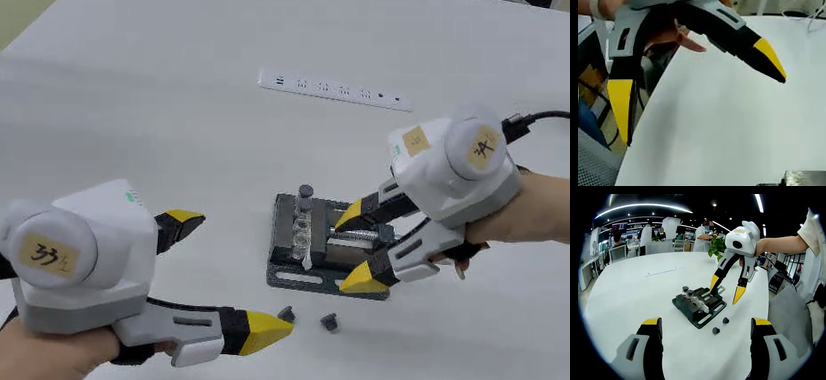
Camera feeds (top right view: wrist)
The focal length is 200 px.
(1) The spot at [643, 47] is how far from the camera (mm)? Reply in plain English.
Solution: Estimated at 183 millimeters.
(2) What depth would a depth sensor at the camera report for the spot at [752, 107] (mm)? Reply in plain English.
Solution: Somewhere near 287 millimeters.
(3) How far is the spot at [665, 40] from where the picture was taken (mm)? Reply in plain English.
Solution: Estimated at 231 millimeters.
